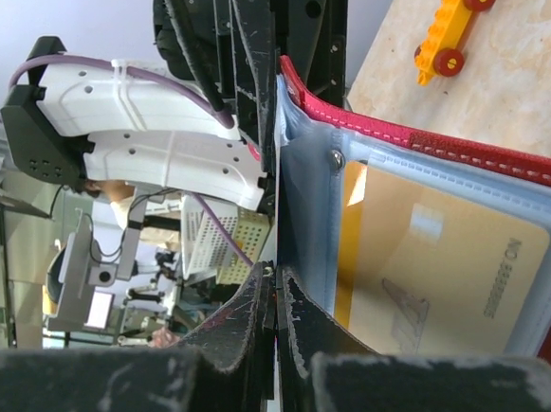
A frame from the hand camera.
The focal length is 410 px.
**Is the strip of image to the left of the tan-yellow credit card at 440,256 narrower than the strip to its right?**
no

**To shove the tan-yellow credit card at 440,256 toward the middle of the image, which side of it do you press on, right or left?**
right

